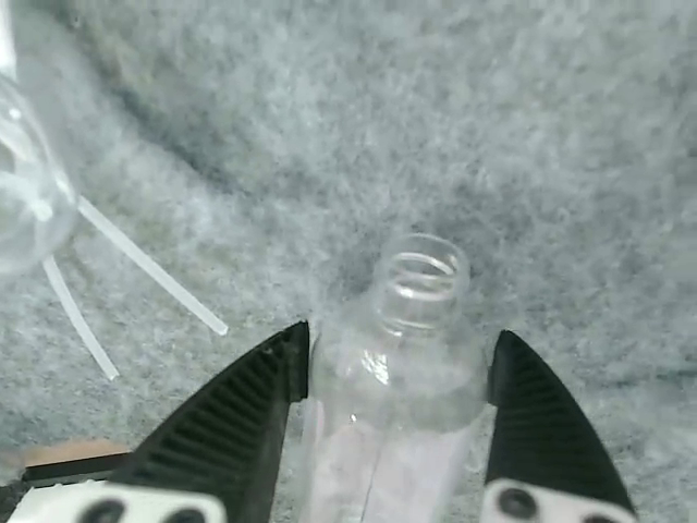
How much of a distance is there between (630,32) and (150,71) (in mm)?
100

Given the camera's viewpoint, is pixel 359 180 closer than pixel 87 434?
Yes

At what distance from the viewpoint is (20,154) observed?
0.12 meters

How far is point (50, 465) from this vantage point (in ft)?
0.61

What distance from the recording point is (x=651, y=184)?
112mm

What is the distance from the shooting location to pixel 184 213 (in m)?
0.12

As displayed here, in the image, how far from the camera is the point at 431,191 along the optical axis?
4.61 inches

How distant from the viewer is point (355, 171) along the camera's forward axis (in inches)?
4.57

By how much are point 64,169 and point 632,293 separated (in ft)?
0.48

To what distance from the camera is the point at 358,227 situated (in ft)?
0.41

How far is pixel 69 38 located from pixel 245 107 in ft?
0.13

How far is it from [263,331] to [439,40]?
89mm

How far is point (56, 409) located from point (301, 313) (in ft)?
0.32

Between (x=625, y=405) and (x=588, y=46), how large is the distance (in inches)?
4.09

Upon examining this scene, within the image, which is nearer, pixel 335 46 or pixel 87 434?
pixel 335 46

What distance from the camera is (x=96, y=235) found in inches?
5.13

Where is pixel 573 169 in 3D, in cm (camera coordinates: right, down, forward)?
(4.9, -2.1, 11.2)

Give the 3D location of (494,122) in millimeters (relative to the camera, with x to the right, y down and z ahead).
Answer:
(30, -31, 108)

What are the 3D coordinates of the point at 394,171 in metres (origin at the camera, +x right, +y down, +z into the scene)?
(0.008, -0.021, 0.115)

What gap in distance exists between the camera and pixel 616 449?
0.16 m

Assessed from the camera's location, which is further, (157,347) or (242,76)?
(157,347)
